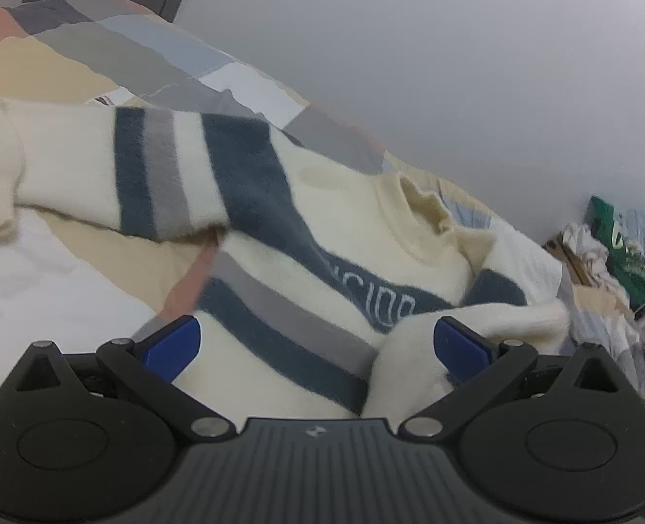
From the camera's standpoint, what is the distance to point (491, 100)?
40.66 inches

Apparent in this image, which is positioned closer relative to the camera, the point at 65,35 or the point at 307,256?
the point at 307,256

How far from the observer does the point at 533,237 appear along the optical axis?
1.300 metres

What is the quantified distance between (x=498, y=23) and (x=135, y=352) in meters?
1.261

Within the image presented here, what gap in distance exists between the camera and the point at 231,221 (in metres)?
0.296

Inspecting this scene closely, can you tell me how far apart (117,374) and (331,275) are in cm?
25.4

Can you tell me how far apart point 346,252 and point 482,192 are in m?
1.044

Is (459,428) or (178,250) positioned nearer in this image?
(459,428)

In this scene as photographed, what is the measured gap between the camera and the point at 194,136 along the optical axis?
34.7 centimetres

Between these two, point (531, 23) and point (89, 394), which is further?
point (531, 23)

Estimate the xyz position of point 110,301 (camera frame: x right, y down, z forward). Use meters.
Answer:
(-0.154, 0.031, 0.232)

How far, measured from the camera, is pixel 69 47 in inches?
15.77

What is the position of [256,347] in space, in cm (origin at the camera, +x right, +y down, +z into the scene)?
(-4.7, 6.0, 24.9)

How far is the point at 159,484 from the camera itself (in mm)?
46

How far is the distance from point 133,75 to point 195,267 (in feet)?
1.198

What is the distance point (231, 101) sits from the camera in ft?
1.729

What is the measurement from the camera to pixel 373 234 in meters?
0.446

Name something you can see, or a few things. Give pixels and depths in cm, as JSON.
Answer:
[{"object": "patchwork bedspread", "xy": [135, 52], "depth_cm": 48.8}, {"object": "open box", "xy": [575, 260], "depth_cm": 111.0}, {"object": "sweater", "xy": [270, 222], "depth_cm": 30.3}, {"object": "green packet", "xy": [628, 251], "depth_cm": 99.6}]
